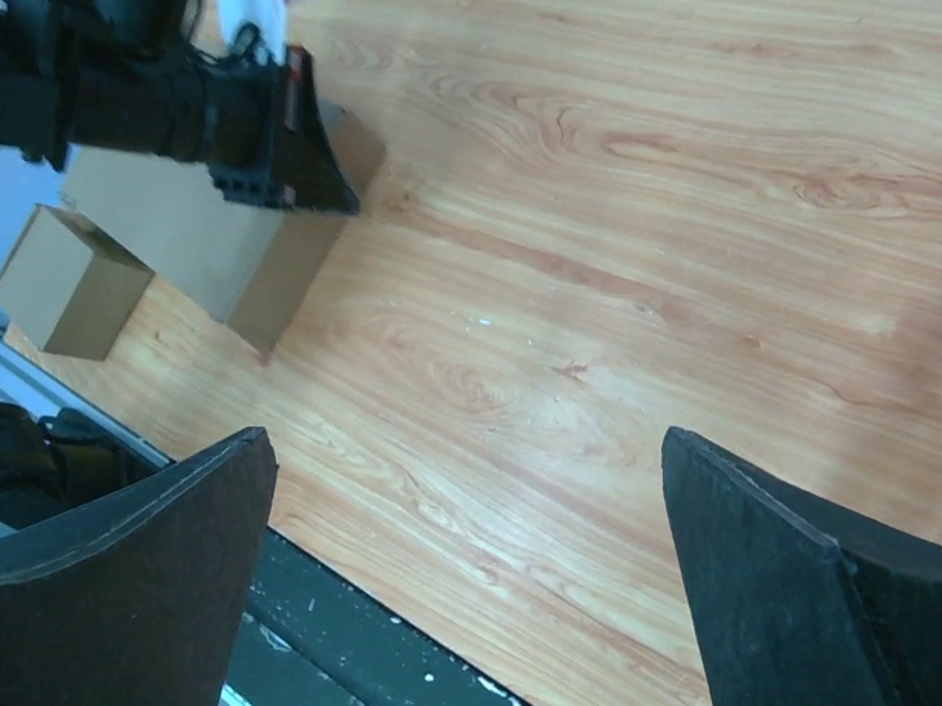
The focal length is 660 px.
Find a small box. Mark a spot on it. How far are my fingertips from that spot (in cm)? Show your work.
Where the fingertips would meet: pixel (441, 444), depth ≈ 14.9 cm
Small box: pixel (69, 287), depth ≈ 57.1 cm
Ahead = object depth - fingertip depth = 57.1 - 14.9 = 42.2 cm
Right of the fingertips ≈ -34.1 cm
Down from the fingertips ≈ -8.5 cm
Total distance = √(ahead² + right² + down²) = √(42.2² + (-34.1)² + (-8.5)²) = 54.9 cm
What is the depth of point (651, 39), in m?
0.454
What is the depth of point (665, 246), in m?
0.426
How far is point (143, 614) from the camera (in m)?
0.091
